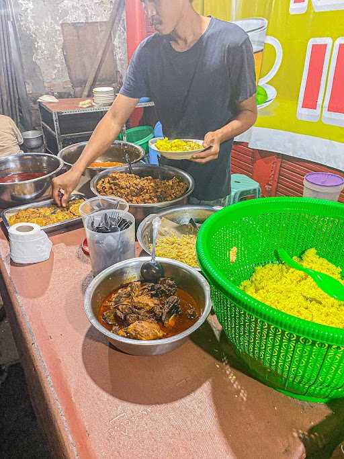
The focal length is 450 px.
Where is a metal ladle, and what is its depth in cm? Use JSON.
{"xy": [153, 265], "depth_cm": 107.5}
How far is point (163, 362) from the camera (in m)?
0.95
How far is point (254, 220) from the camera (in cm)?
106.4
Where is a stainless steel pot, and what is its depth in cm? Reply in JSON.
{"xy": [132, 275], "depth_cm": 110.1}
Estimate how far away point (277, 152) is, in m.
1.95
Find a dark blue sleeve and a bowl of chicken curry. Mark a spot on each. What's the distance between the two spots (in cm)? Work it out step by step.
Dark blue sleeve: pixel (242, 71), depth: about 158.8 cm
Bowl of chicken curry: pixel (147, 306), depth: about 98.8 cm
Gap across the image: about 79.3 cm
Depth gap = 158.8 - 98.8 = 60.0 cm
Total distance = sqrt(gap across the image^2 + depth gap^2) = sqrt(79.3^2 + 60.0^2) = 99.4 cm
